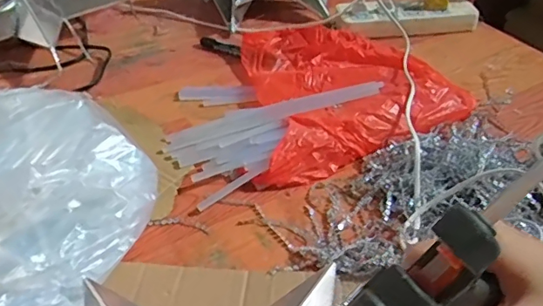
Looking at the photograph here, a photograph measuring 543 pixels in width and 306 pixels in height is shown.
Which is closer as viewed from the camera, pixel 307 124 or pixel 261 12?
pixel 307 124

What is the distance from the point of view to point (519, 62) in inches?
29.60

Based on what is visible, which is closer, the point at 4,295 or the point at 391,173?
the point at 4,295

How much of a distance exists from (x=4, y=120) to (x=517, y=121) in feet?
1.857

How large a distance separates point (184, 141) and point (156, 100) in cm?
11.3

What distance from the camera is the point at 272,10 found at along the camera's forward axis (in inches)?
34.56

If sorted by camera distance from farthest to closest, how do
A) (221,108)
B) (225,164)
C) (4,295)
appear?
(221,108), (225,164), (4,295)

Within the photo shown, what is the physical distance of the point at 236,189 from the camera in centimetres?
51.2

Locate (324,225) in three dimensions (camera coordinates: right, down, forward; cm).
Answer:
(5.1, 6.9, 47.1)

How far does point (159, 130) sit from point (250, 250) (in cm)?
21.0

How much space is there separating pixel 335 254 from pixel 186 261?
0.132 metres

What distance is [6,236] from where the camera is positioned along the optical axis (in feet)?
1.227

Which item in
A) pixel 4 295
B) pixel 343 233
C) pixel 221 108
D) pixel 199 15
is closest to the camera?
pixel 4 295

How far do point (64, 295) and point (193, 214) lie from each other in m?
0.143

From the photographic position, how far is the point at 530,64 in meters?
0.735

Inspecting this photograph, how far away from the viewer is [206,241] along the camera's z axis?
1.516 ft

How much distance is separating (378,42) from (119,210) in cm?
47.7

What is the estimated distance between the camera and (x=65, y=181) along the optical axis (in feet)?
1.318

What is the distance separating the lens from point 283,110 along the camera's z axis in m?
0.593

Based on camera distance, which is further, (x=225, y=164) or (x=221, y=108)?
(x=221, y=108)

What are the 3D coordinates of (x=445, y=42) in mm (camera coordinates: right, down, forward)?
(279, -177, 769)

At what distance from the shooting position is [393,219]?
46.4cm

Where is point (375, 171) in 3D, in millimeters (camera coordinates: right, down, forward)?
(110, 19, 516)
